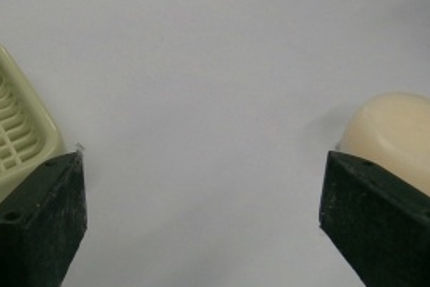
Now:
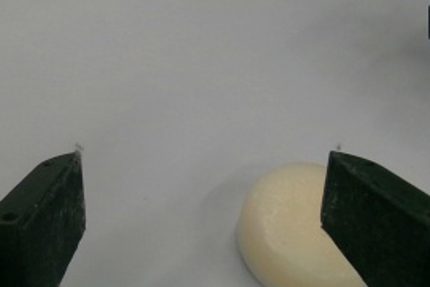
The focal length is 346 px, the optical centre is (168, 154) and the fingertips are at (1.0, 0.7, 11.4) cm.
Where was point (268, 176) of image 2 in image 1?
[375, 100]
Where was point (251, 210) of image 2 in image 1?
[360, 123]
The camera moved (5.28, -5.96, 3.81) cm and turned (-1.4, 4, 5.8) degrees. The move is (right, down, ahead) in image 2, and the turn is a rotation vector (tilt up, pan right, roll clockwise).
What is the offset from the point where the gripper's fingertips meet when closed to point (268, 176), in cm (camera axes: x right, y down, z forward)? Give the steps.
In image 1: (375, 100)
Lens distortion: small
Corrected for the turn = (375, 100) rotated by (1.4, -4, -5.8) degrees = (338, 75)
Shift in y = 75 - 176 = -101 px
Pixels from centre = 75 - 154 = -79 px
Depth = (focal length * move down - pixels from centre * move ahead) / shift = (346 * (-5.96) - (-79) * 3.81) / (-101) = (-2062.16 - (-300.99)) / (-101) = -1761.17 / (-101) = 17.4 cm
Right of the camera = (x - centre x) * depth / focal length = (268 - 168) * 17.4 / 346 = 5.0 cm
Down from the camera = (y - centre y) * depth / focal length = (176 - 154) * 17.4 / 346 = 1.1 cm
Offset = (right, down, depth) - fingertips = (5.0, 1.1, 17.4) - (1.0, 0.7, 11.4) = (4.0, 0.4, 6.0) cm
Between the fingers? no
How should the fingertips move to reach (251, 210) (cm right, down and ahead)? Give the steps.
In image 1: (360, 123)
Lens distortion: small
Corrected for the turn = (360, 123) rotated by (1.4, -4, -5.8) degrees = (326, 98)
Shift in y = 98 - 210 = -112 px
Pixels from centre = 98 - 154 = -56 px
Depth = (focal length * move down - pixels from centre * move ahead) / shift = (346 * (-5.96) - (-56) * 3.81) / (-112) = (-2062.16 - (-213.36)) / (-112) = -1848.8 / (-112) = 16.5 cm
Right of the camera = (x - centre x) * depth / focal length = (251 - 168) * 16.5 / 346 = 4.0 cm
Down from the camera = (y - centre y) * depth / focal length = (210 - 154) * 16.5 / 346 = 2.7 cm
Offset = (right, down, depth) - fingertips = (4.0, 2.7, 16.5) - (1.0, 0.7, 11.4) = (3.0, 2.0, 5.1) cm
Between the fingers? no
